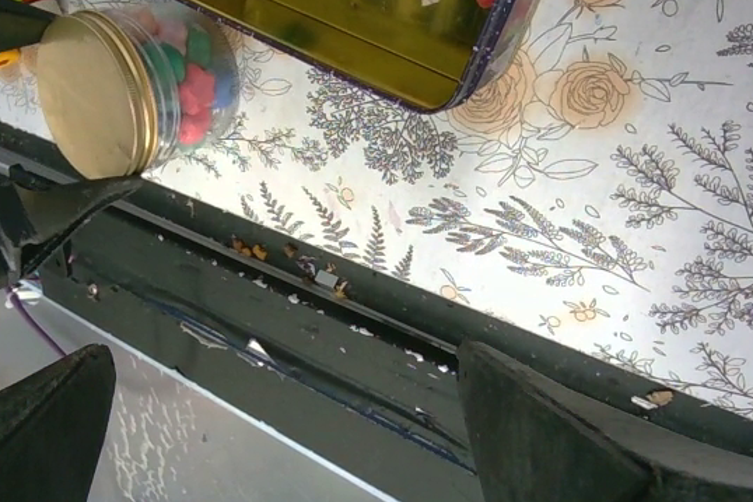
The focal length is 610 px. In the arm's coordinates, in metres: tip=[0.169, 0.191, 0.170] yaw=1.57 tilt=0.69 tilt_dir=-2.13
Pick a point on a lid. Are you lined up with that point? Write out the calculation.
Lid: pixel (94, 80)
Spot straight below the gripper: (504, 166)
Error right in the image ~ -0.173 m
Error up in the image ~ 0.031 m
Image right, in the arm's axes = (cos(yaw), sin(yaw)) = (cos(1.57), sin(1.57)) = (0.001, 1.000)
Image up, in the arm's axes = (-sin(yaw), cos(yaw)) = (-1.000, 0.001)
Move = error right * image right + error up * image up = -0.173 * (0.001, 1.000) + 0.031 * (-1.000, 0.001) = (-0.031, -0.173) m
Target = tip + move = (0.169, 0.191) + (-0.031, -0.173) = (0.138, 0.018) m
Length of the move = sqrt((-0.031)**2 + (-0.173)**2) = 0.176 m
Lined up (within 0.02 m)? 0.176 >= 0.02, so no
